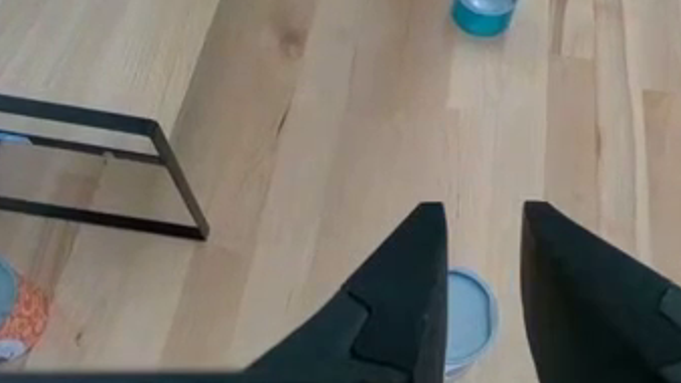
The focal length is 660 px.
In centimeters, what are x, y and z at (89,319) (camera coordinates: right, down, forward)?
(-18.8, 9.5, 52.5)

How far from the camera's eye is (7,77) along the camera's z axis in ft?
1.432

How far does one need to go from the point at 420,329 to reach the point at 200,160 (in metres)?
0.529

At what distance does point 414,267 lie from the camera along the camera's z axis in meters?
0.079

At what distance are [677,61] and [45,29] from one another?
0.568 m

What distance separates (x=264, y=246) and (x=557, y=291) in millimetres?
471

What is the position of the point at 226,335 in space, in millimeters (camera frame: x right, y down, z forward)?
(-84, 108, 518)

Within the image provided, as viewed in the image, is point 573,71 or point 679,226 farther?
point 573,71

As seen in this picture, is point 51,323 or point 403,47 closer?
point 51,323

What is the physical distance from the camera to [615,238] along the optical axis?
21.35 inches

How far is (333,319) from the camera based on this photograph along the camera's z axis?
0.067 m

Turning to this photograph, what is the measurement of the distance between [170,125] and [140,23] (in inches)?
3.43

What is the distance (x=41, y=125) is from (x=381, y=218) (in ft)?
0.882

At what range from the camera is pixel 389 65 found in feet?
2.020

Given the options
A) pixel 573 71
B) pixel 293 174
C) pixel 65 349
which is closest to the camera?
pixel 65 349

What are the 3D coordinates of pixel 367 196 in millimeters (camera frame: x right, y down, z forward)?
(25, 3, 562)

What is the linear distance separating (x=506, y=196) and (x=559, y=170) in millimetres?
57

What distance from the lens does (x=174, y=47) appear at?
0.446 m

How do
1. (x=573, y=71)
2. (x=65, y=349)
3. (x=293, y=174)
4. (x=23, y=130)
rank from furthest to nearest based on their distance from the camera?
(x=573, y=71) → (x=293, y=174) → (x=65, y=349) → (x=23, y=130)

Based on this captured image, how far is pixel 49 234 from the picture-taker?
1.812 ft

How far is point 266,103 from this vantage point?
0.600 m

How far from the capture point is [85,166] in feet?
1.887

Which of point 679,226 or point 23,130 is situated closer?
point 23,130
